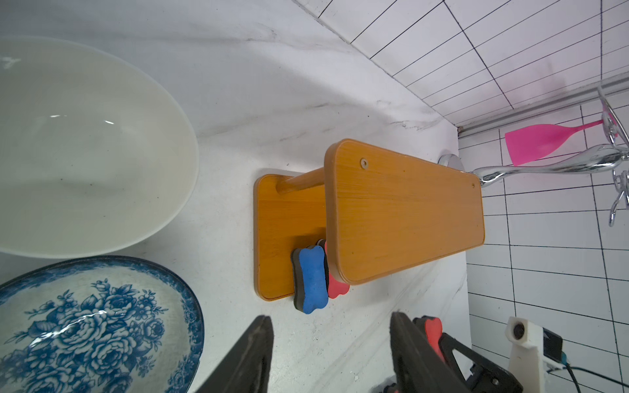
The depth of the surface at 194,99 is 8.9 inches.
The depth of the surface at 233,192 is 9.6 inches.
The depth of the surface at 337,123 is 14.1 inches.
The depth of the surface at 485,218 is 26.3 inches.
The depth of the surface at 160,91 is 6.1 inches.
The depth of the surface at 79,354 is 6.1 inches.
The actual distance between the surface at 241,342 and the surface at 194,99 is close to 9.1 inches.
